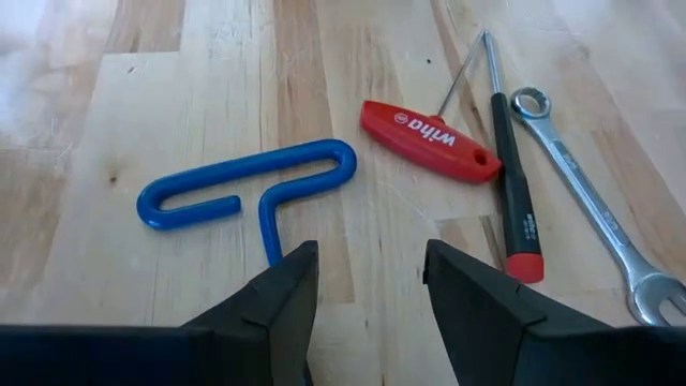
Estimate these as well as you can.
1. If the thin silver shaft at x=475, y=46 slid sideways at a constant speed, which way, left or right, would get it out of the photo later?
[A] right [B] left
B
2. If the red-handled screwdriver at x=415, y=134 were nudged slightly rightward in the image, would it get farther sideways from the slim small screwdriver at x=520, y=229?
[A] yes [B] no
B
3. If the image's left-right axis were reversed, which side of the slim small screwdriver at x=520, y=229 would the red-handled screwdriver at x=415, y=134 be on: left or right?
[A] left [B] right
B
